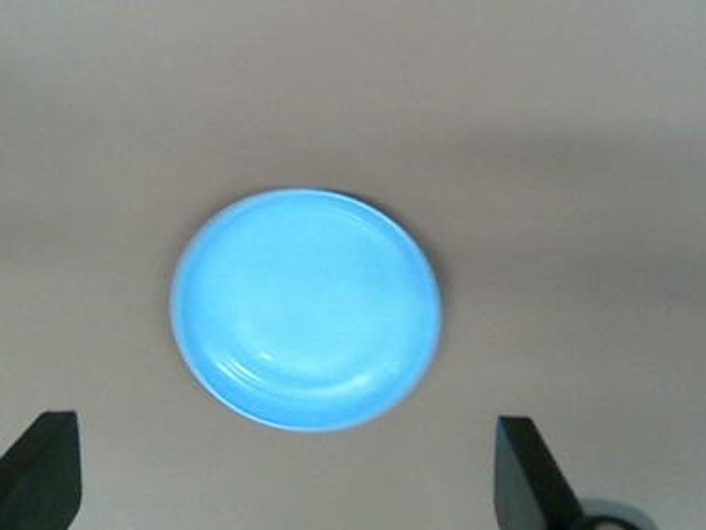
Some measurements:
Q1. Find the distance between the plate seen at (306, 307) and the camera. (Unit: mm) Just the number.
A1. 546

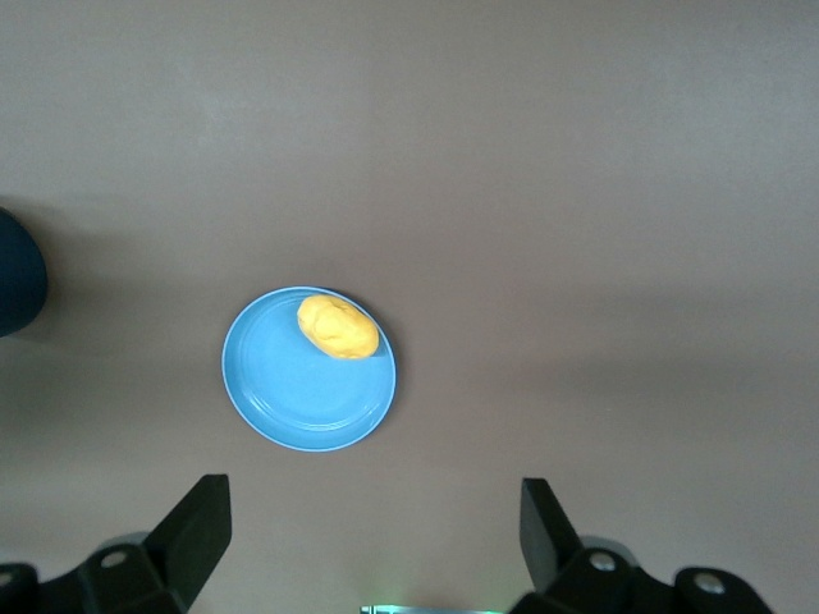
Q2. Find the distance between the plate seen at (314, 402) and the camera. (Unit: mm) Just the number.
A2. 581

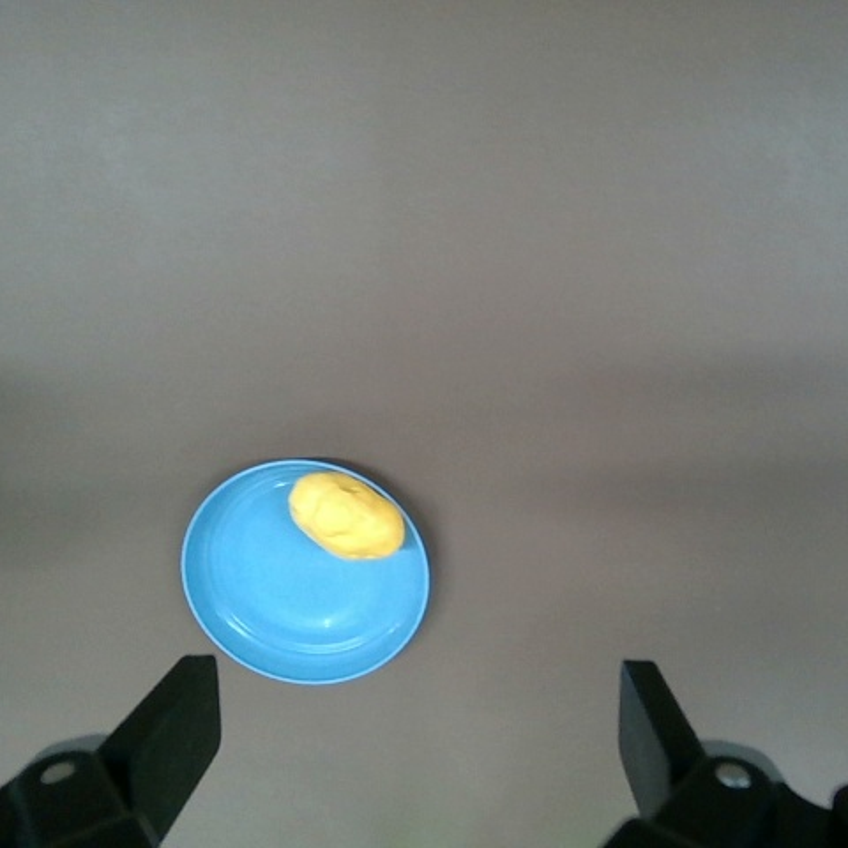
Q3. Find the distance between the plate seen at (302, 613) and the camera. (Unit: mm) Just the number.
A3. 573

